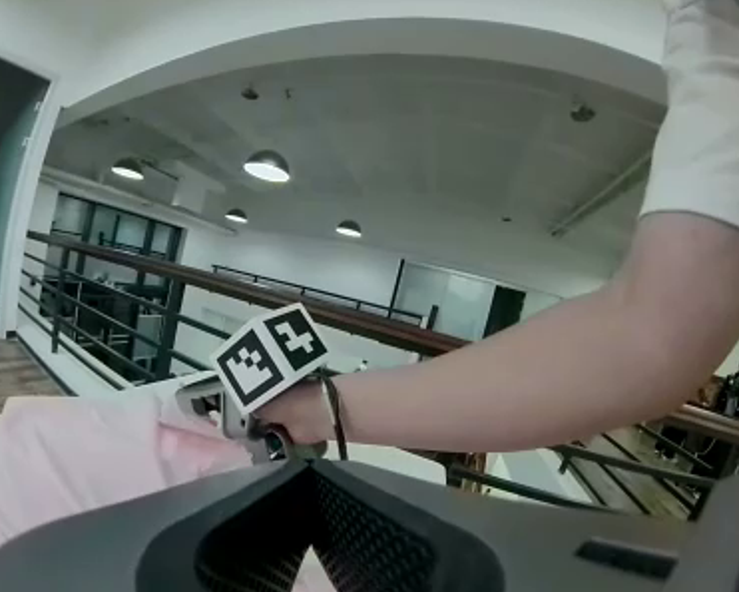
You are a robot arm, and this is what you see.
How far off is the point at <273, 58> from whoever took this picture in m? Number only.
Answer:
1.25
If I'm looking through this camera, how far away is the point at <548, 397> in m? Number only.
Answer:
0.19
Does the point at <383, 393> or the point at <26, 357> sit farther from the camera?
Answer:
point at <26, 357>
Tell me the distance from the viewpoint to the point at <94, 491>. Report lengths in m. Number only.
Answer:
0.19
